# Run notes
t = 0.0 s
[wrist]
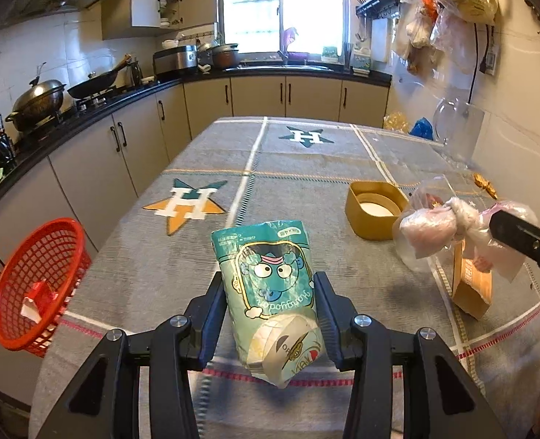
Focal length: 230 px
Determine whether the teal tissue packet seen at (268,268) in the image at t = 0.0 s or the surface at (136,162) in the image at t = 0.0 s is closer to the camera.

The teal tissue packet seen at (268,268) in the image at t = 0.0 s is the nearer one.

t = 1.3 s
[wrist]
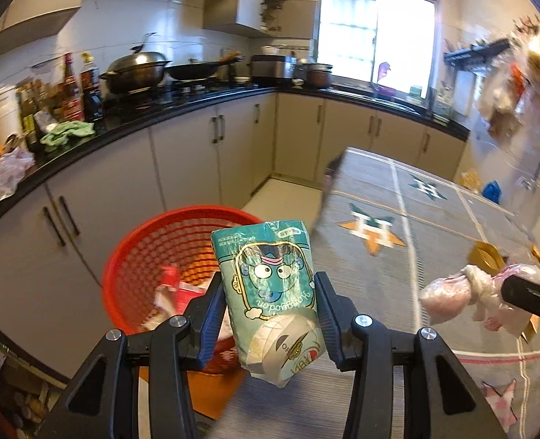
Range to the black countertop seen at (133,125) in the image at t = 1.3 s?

It's about 552 millimeters away.

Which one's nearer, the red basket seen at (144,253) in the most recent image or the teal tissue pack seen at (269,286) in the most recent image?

Should be the teal tissue pack.

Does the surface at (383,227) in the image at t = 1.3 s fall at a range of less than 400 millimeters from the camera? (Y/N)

Y.

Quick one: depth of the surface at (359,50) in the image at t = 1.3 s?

Depth: 1512 millimeters.

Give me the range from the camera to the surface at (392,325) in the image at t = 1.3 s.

It's about 176 millimeters away.

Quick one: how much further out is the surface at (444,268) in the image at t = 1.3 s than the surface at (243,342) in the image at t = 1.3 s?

Around 148 millimeters, I think.

